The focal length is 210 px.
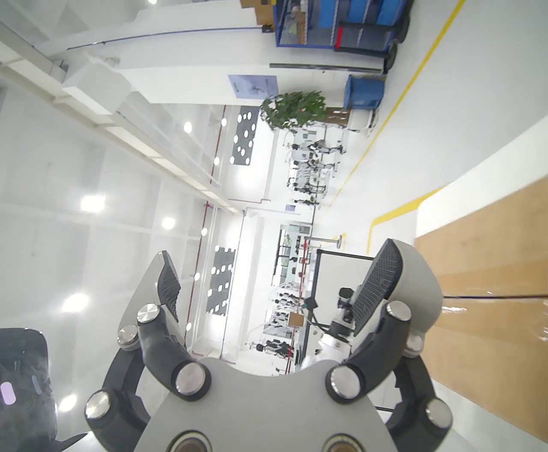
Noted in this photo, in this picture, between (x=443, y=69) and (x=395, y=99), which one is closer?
(x=443, y=69)

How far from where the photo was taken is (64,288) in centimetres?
362.0

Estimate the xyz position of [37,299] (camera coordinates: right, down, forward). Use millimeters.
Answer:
(-3786, 1151, 3216)

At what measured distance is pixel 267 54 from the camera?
2.818 meters

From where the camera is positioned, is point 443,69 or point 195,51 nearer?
point 443,69

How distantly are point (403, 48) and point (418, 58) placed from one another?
0.727 m

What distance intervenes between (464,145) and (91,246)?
564.8 cm

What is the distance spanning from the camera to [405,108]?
2.298 meters

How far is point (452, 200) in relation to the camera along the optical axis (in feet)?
1.784

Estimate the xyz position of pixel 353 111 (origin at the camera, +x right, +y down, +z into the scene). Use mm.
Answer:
(1471, -2020, 3490)

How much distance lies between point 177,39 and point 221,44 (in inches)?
29.37

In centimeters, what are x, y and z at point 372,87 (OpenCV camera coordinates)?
(163.5, -221.2, 312.1)

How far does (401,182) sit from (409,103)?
3.039 feet

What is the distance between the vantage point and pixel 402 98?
2.422 metres

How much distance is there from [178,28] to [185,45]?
14.60 inches

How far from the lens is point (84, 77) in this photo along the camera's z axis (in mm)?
2848

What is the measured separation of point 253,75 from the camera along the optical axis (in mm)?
3026

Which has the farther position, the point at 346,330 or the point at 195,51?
the point at 195,51

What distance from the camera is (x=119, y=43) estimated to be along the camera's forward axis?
313.9cm

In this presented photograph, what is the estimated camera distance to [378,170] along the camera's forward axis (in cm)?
293.1

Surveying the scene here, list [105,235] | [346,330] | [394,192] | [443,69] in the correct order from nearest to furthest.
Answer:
[346,330] < [443,69] < [394,192] < [105,235]

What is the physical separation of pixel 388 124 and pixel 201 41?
301.7 cm

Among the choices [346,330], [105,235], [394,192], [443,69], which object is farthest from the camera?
[105,235]
